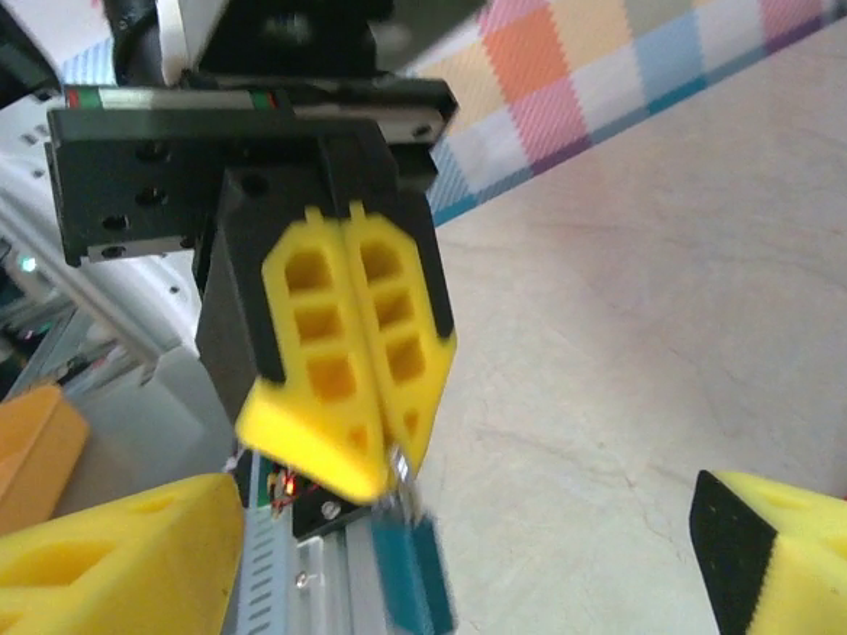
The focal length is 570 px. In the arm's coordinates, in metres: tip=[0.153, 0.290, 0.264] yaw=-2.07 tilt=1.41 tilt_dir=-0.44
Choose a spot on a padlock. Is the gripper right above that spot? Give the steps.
Padlock: at (415, 577)
Where the gripper would land: below the image
Gap right in the image ≈ -0.024 m
Gap up in the image ≈ 0.006 m
Image right, in the arm's axes = (cos(yaw), sin(yaw)) = (cos(-2.07), sin(-2.07)) = (-0.479, -0.878)
Image up, in the arm's axes = (-sin(yaw), cos(yaw)) = (0.878, -0.479)
Move = gap right × image right + gap up × image up = -0.024 × (-0.479, -0.878) + 0.006 × (0.878, -0.479) = (0.017, 0.018) m
Goal = tip + move = (0.153, 0.290) + (0.017, 0.018) = (0.170, 0.308) m
Length of the move = √(0.017² + 0.018²) = 0.025 m
Lined up (within 0.02 m)? 0.025 ≥ 0.02, so no
